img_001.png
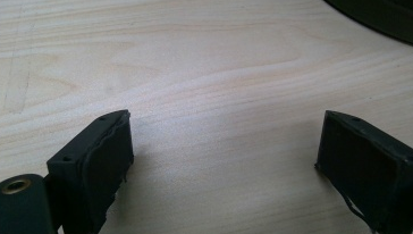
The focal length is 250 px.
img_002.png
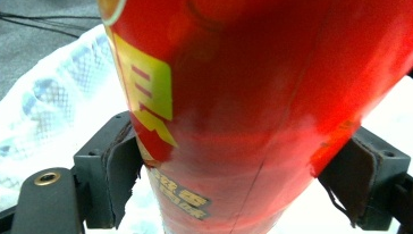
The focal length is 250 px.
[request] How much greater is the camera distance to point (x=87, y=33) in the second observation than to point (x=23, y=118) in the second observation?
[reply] about 3.1 cm
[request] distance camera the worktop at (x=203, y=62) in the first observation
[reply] about 12.9 cm
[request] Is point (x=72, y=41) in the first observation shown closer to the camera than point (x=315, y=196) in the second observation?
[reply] yes
